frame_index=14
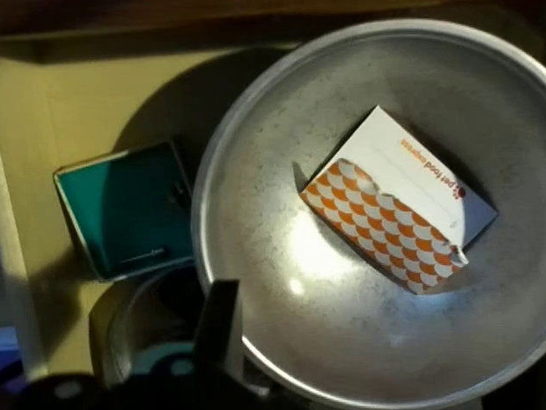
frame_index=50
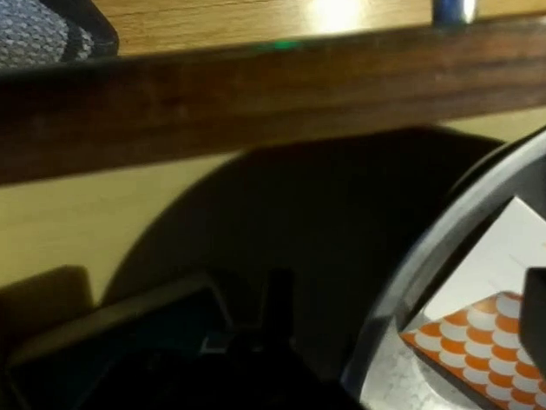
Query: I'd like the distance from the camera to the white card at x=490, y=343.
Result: Roughly 23.2 centimetres.
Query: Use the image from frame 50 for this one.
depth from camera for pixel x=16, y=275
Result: The camera is 20.4 centimetres from pixel x=16, y=275.
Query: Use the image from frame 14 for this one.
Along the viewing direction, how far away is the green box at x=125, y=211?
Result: Approximately 37.3 centimetres.
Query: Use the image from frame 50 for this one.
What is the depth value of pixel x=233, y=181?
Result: Close to 21.3 centimetres.
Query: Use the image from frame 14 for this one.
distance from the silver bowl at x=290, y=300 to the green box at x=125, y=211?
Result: About 10.9 centimetres, straight-line.
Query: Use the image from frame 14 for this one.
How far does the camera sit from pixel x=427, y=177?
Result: The camera is 35.6 centimetres from pixel x=427, y=177.
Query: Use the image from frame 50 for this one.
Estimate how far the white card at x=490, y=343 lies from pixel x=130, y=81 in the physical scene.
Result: It's about 18.6 centimetres.
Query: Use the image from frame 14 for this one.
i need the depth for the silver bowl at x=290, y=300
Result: Looks like 35.9 centimetres.
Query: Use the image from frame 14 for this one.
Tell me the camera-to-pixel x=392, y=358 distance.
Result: 35.1 centimetres from the camera.
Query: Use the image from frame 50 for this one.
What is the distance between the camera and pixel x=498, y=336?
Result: About 23.2 centimetres.
